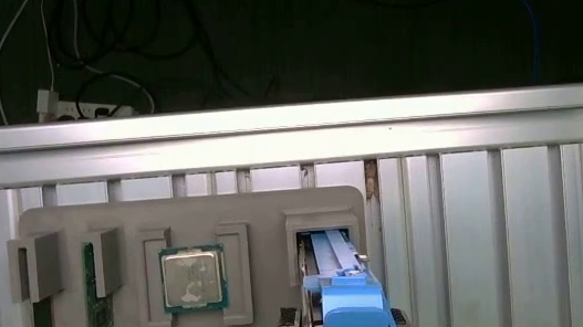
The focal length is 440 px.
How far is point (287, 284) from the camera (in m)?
0.266
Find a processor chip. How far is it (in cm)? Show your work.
Position in the image: (191, 269)
Edge pixels: (190, 247), (196, 309)
Apparent span = √((196 − 190)² + (309 − 247)²) = 62 px
True span ≈ 3.6 cm
Depth = focal length × true span / apparent span = 440 × 3.6 / 62 = 25.5 cm
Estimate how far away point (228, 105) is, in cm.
110.0
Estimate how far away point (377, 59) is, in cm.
112.1
